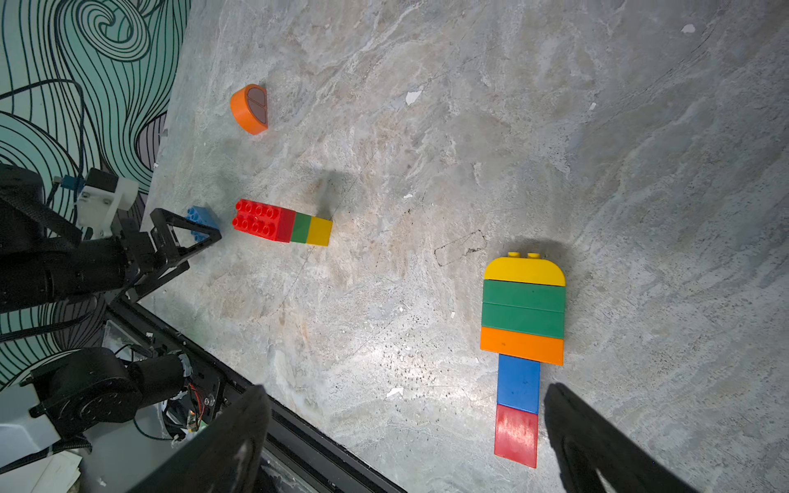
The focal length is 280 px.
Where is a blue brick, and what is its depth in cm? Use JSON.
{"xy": [519, 372], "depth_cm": 23.0}
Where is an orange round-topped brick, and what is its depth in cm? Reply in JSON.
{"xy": [248, 101], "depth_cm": 41.1}
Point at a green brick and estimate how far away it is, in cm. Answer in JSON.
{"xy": [538, 322], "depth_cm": 22.8}
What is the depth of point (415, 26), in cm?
34.1
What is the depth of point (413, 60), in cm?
33.8
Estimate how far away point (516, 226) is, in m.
0.271
